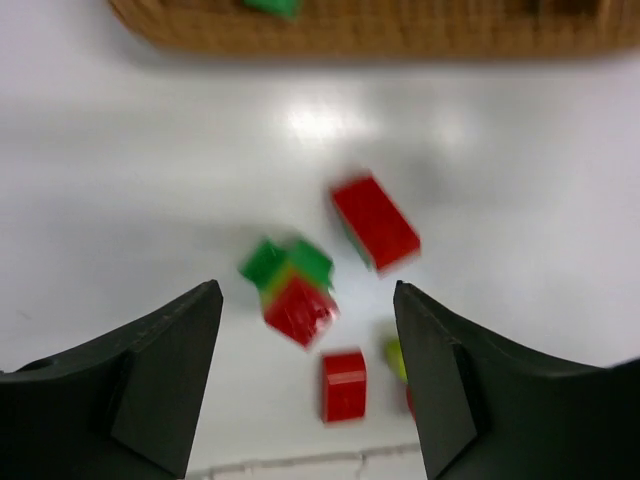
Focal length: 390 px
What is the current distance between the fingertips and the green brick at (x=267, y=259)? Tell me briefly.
Close to 12.1 centimetres.
